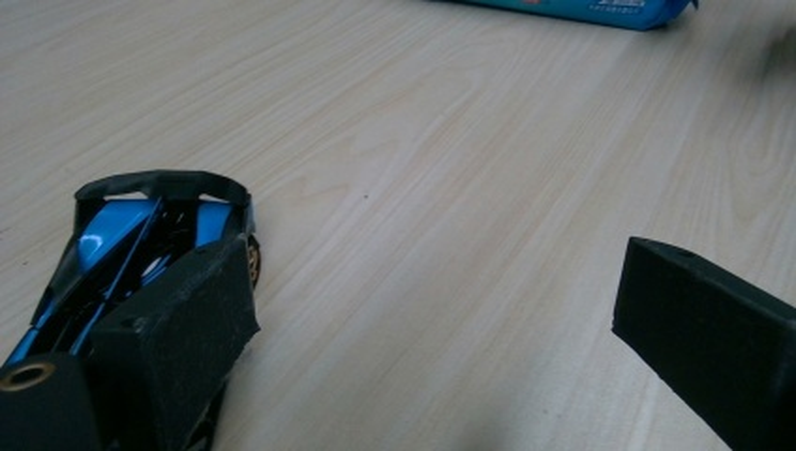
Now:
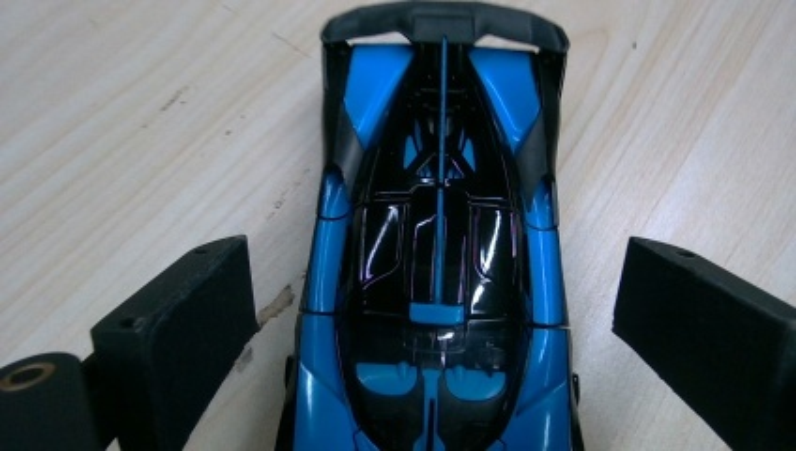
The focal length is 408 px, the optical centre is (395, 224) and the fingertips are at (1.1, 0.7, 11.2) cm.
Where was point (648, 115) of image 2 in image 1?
[362, 248]
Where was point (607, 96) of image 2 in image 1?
[334, 234]
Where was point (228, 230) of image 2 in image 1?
out of view
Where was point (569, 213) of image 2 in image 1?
[276, 324]
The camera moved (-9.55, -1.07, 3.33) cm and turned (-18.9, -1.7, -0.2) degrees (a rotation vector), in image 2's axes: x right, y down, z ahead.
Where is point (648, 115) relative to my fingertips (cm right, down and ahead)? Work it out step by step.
Match in image 1: (362, 248)
Lens distortion: small
Without the rotation = (362, 248) rotated by (18.9, 1.7, 0.2) degrees = (373, 111)
Disparity in x = 373 − 648 = -275 px
Pixels from centre = 373 − 395 = -22 px
Depth = (focal length × move right − pixels from centre × move ahead) / disparity = (408 × (-9.55) − (-22) × 3.33) / (-275) = (-3896.4 − (-73.26)) / (-275) = -3823.14 / (-275) = 13.9 cm
Right of the camera = (x − centre x) × depth / focal length = (648 − 395) × 13.9 / 408 = 8.6 cm
Down from the camera = (y − centre y) × depth / focal length = (115 − 224) × 13.9 / 408 = -3.7 cm
From the fingertips = (right, down, depth) − fingertips = (8.6, -3.7, 13.9) − (1.1, 0.7, 11.2) = (7.5, -4.4, 2.7) cm
Between the fingers? no
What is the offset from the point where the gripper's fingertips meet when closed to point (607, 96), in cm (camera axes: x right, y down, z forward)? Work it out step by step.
Match in image 1: (334, 234)
Lens distortion: small
Without the rotation = (334, 234) rotated by (18.9, 1.7, 0.2) degrees = (344, 95)
Disparity in x = 344 − 607 = -263 px
Pixels from centre = 344 − 395 = -51 px
Depth = (focal length × move right − pixels from centre × move ahead) / disparity = (408 × (-9.55) − (-51) × 3.33) / (-263) = (-3896.4 − (-169.83)) / (-263) = -3726.57 / (-263) = 14.2 cm
Right of the camera = (x − centre x) × depth / focal length = (607 − 395) × 14.2 / 408 = 7.4 cm
Down from the camera = (y − centre y) × depth / focal length = (96 − 224) × 14.2 / 408 = -4.5 cm
From the fingertips = (right, down, depth) − fingertips = (7.4, -4.5, 14.2) − (1.1, 0.7, 11.2) = (6.3, -5.2, 3.0) cm
Between the fingers? no
